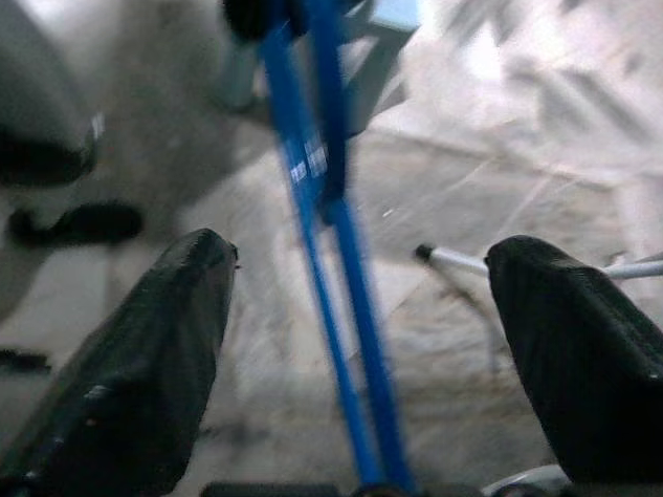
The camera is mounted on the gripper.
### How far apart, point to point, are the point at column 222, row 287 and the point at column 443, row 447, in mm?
854 millimetres

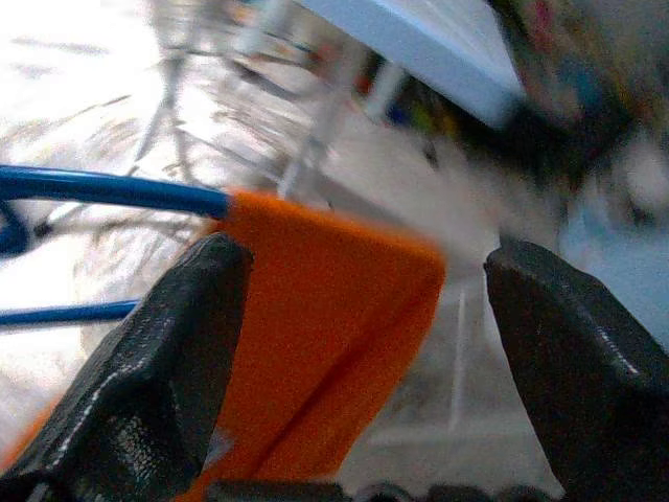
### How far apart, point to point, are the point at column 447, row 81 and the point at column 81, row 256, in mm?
836 millimetres

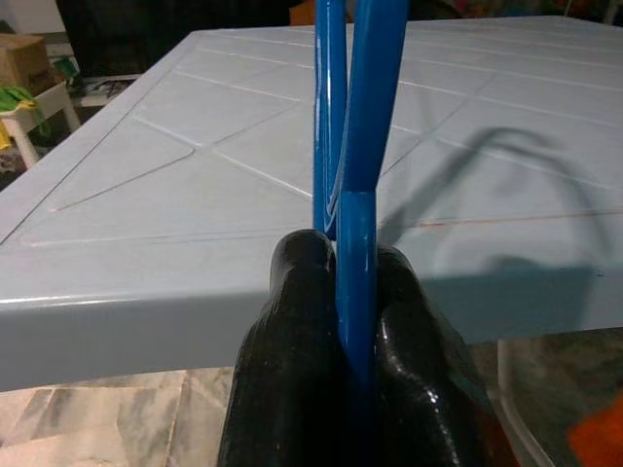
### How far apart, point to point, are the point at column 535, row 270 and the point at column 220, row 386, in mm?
927 millimetres

